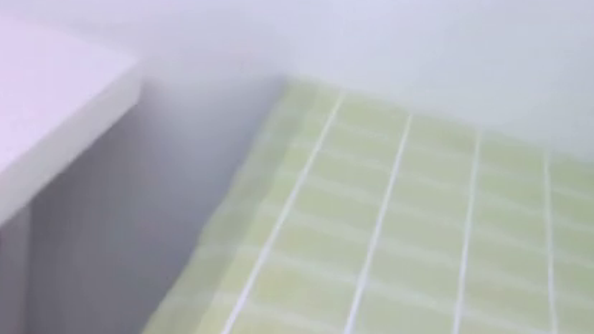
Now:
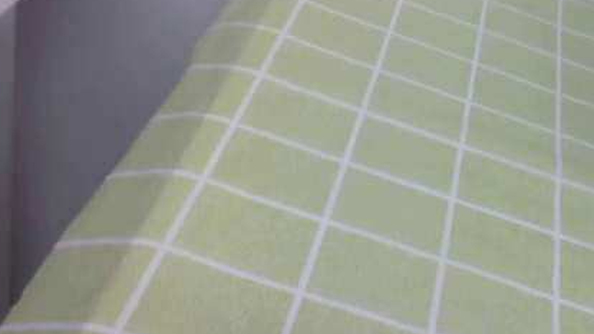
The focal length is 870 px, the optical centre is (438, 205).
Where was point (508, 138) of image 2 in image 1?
[503, 298]
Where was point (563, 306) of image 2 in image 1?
out of view
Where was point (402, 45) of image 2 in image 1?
[397, 214]
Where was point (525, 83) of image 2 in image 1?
[517, 243]
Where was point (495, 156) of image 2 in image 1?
[492, 318]
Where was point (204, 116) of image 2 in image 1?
[211, 299]
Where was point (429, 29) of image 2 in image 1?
[423, 196]
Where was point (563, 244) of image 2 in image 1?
out of view
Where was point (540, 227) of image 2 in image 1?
out of view
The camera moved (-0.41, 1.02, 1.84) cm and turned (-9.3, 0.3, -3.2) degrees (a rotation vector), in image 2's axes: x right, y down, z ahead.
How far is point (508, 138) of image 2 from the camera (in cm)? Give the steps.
Same point in image 1: (503, 298)
Lens distortion: small
Without the rotation = (503, 298) rotated by (9.3, -0.3, 3.2) degrees = (497, 160)
Parallax in y = 160 - 138 = 22 px
Pixels from centre = 160 - 205 = -45 px
Depth = (focal length · move down - pixels from centre · move ahead) / parallax = (870 · 1.02 - (-45) · 1.84) / 22 = (887.4 - (-82.8)) / 22 = 970.2 / 22 = 44.1 cm
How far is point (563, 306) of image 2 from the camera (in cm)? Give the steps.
Same point in image 1: out of view, so can't triangulate
Depth by eye ≈ 35.2 cm
